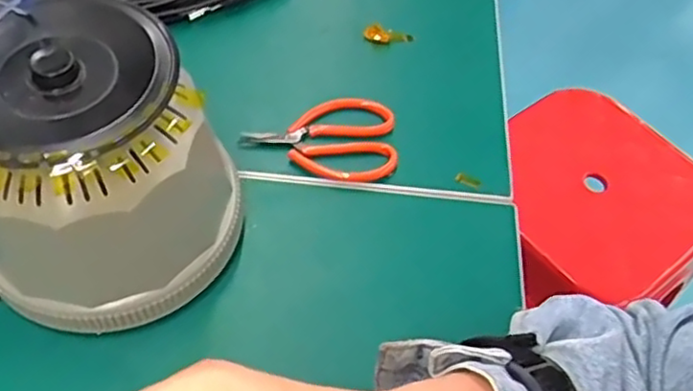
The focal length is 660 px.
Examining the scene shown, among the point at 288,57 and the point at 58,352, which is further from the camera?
the point at 288,57

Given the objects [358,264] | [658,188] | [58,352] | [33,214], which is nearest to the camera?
[33,214]

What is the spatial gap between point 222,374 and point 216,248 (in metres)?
0.17

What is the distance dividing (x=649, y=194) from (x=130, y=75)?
28.82 inches

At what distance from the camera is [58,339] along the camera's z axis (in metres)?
0.40

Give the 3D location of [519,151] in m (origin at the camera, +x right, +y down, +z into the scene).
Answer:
(0.234, -0.059, 0.880)

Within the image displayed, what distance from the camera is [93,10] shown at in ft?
1.17

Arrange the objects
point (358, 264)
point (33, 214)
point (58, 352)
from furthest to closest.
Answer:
point (358, 264) → point (58, 352) → point (33, 214)

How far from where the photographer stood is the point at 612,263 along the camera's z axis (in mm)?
876

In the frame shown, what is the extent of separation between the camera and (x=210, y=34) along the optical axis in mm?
582

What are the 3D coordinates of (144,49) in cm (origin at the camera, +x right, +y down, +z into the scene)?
(-10.5, -7.6, 34.3)

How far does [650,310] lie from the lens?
1.242 ft

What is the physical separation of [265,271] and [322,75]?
21.4cm

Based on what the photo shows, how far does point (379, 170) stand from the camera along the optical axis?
484 millimetres

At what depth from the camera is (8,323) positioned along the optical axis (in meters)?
0.40

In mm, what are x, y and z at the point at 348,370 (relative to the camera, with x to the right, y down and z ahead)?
(1, 117, 437)

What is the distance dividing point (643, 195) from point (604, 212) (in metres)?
0.05

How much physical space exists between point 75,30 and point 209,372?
204 millimetres

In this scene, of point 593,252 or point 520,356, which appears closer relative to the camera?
point 520,356

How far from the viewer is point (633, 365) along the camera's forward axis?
1.121 ft

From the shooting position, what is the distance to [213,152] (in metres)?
0.42

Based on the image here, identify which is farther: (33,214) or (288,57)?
(288,57)

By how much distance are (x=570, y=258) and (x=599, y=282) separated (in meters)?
0.05
